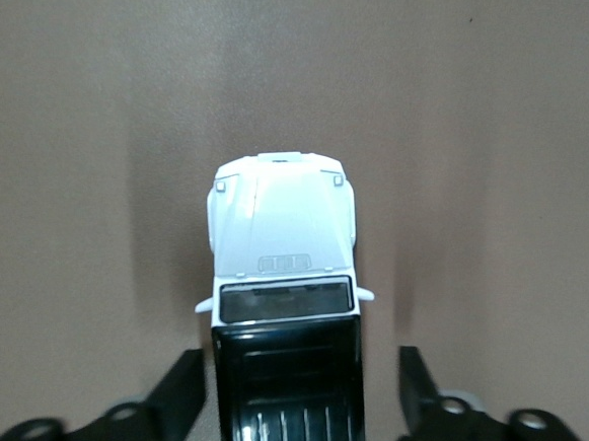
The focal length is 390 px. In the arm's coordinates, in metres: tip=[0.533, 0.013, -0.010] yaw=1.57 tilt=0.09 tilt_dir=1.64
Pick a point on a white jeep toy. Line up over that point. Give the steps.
White jeep toy: at (285, 301)
Spot straight below the gripper: (302, 361)
Offset right in the image ≈ -0.005 m
Offset up in the image ≈ 0.040 m
Image right, in the arm's axes = (cos(yaw), sin(yaw)) = (cos(1.57), sin(1.57)) = (0.001, 1.000)
Image up, in the arm's axes = (-sin(yaw), cos(yaw)) = (-1.000, 0.001)
Move = offset right × image right + offset up × image up = -0.005 × (0.001, 1.000) + 0.040 × (-1.000, 0.001) = (-0.040, -0.005) m
Goal = tip + move = (0.533, 0.013) + (-0.040, -0.005) = (0.493, 0.008) m
Length of the move = √((-0.040)² + (-0.005)²) = 0.040 m
Lined up already (within 0.02 m)? 0.040 ≥ 0.02, so no
